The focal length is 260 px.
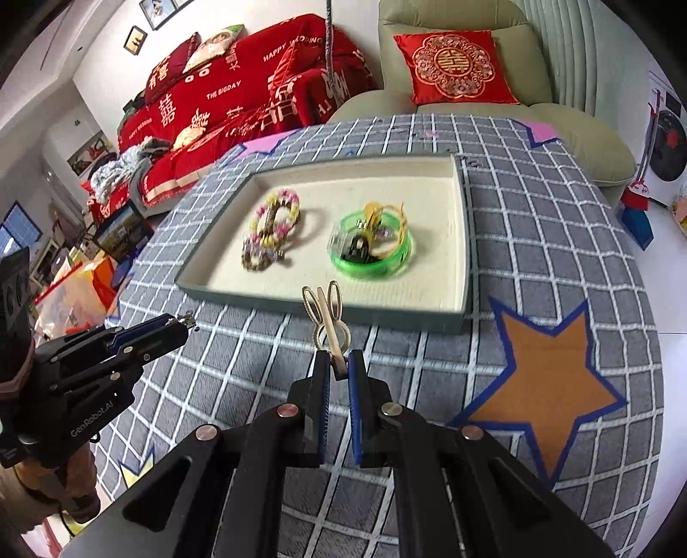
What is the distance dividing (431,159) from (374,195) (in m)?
0.083

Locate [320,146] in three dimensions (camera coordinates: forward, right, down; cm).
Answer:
(41.8, -2.9, -26.2)

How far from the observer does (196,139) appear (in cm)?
131.9

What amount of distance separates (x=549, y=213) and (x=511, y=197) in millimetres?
51

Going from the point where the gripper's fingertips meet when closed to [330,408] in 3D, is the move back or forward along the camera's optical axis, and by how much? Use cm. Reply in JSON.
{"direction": "forward", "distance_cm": 4.7}

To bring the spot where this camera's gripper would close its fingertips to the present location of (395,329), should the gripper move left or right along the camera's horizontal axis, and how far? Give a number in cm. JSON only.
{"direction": "right", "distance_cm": 4.3}

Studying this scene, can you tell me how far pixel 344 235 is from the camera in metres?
0.241

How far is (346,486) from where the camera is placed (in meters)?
0.141

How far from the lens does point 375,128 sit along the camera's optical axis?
41.2 cm

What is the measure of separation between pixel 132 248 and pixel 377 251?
0.747 meters

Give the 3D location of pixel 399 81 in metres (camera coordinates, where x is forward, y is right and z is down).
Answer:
(0.812, 0.262, -0.881)

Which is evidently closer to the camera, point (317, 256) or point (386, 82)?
point (317, 256)

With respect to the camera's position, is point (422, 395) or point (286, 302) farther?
point (286, 302)

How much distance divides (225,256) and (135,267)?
251mm

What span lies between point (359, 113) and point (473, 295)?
0.688m

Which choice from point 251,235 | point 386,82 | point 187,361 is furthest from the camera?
point 386,82

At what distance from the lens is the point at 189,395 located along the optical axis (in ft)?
0.697

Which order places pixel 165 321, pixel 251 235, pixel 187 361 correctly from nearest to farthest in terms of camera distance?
1. pixel 165 321
2. pixel 187 361
3. pixel 251 235

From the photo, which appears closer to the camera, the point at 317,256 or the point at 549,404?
the point at 549,404

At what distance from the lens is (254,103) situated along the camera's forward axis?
1.252m

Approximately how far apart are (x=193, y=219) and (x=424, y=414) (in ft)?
1.482

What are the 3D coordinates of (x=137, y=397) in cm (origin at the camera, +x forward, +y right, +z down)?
(22.7, -23.4, 12.2)

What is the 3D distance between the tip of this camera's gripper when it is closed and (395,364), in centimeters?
6.8

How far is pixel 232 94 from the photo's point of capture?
123.8 centimetres

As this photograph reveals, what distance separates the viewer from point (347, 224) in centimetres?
24.8

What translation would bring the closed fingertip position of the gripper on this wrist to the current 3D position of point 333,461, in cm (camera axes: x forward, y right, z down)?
(2.4, -0.3, 7.8)

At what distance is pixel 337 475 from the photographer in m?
0.147
